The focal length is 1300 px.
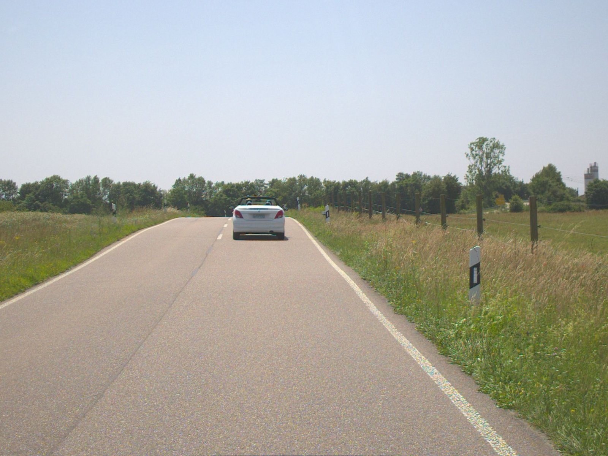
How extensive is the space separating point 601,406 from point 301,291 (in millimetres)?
12102

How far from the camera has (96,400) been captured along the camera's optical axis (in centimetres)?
999

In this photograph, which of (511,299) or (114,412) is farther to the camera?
(511,299)

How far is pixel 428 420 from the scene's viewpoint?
29.7ft

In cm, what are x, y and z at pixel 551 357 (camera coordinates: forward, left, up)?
(956, -181, -94)

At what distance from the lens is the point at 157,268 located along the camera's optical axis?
91.8 ft

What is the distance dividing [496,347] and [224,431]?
2.97m

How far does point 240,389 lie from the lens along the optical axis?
1036cm

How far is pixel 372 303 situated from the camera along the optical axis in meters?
18.8

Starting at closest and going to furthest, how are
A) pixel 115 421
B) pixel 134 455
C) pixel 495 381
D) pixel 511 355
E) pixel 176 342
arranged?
pixel 134 455
pixel 115 421
pixel 495 381
pixel 511 355
pixel 176 342

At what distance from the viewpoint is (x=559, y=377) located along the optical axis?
9.64 metres

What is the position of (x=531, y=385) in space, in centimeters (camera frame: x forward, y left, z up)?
(971, -169, -117)

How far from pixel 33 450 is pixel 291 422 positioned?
6.03 ft

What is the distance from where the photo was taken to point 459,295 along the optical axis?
1570 cm

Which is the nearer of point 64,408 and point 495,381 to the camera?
point 64,408

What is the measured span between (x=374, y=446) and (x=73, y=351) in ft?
19.2

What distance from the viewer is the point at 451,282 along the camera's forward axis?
59.4ft

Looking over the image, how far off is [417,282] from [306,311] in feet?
9.60

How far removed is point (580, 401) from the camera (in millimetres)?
8710

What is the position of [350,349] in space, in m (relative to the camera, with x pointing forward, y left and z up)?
(13.24, -0.47, -1.22)

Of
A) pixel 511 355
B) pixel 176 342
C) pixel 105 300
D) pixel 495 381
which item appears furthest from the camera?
pixel 105 300

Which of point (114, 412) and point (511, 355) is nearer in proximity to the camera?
point (114, 412)

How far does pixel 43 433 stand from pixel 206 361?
3.62 metres
